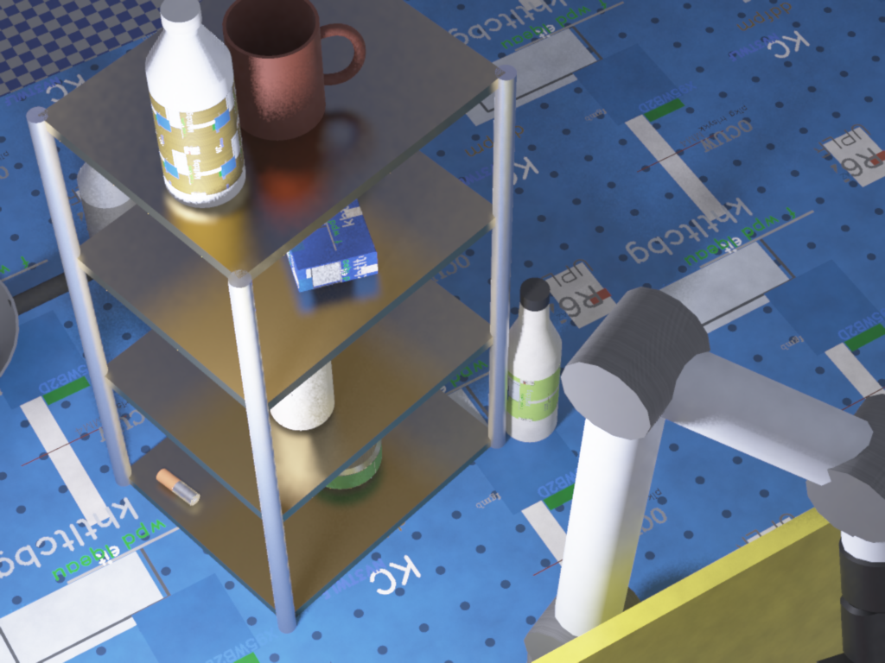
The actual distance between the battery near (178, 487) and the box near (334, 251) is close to 43 cm.
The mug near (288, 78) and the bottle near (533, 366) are 56 cm apart.
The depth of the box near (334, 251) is 191 cm.
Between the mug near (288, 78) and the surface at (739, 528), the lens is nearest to the mug near (288, 78).
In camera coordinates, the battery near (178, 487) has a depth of 223 cm.
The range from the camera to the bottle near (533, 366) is 218 cm.
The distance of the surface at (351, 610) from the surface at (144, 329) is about 43 cm.
